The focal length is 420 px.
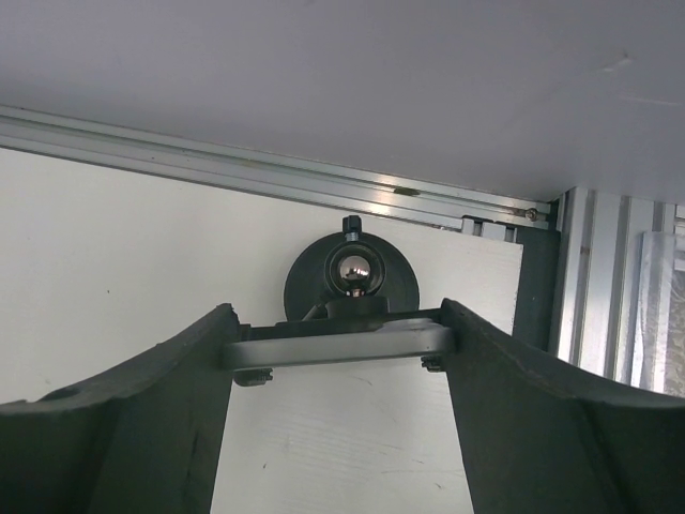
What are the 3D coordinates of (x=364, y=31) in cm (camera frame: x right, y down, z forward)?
(1.1, -12.6, 22.5)

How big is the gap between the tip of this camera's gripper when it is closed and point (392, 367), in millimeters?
211

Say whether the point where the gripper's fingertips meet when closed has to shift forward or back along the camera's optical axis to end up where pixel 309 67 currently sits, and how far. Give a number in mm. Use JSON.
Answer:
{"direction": "forward", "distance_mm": 118}

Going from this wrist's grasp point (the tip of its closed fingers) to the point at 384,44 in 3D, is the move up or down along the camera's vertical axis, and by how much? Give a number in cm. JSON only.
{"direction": "up", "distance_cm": 13.9}

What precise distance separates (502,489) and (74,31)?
355 millimetres

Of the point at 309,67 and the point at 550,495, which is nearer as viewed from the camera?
the point at 550,495

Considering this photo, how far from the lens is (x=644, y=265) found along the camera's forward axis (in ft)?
1.15

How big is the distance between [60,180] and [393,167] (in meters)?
0.30

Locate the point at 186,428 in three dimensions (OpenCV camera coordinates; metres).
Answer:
(-0.037, 0.039, 0.097)

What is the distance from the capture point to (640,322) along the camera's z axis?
1.126 ft

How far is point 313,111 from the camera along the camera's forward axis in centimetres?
32.0

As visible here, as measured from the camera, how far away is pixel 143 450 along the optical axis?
77 millimetres

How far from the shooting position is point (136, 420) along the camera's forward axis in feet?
0.24

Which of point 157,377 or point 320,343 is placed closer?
point 157,377

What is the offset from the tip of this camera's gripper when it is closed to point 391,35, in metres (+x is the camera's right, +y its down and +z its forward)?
(0.027, -0.140, 0.075)

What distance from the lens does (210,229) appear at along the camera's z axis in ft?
1.20

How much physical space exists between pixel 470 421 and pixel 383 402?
23.6cm

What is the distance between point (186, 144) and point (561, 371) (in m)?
0.41

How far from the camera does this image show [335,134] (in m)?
0.35

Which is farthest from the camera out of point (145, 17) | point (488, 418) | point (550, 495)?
point (145, 17)

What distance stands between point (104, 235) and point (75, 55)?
14.4 cm

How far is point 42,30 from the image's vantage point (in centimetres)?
28.9

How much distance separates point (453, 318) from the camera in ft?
0.43

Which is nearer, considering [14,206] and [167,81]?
[167,81]

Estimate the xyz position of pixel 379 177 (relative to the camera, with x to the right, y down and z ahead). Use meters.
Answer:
(0.035, -0.083, 0.406)

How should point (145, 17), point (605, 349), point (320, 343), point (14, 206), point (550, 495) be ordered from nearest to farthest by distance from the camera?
point (550, 495), point (320, 343), point (145, 17), point (605, 349), point (14, 206)

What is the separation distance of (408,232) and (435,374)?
0.395 feet
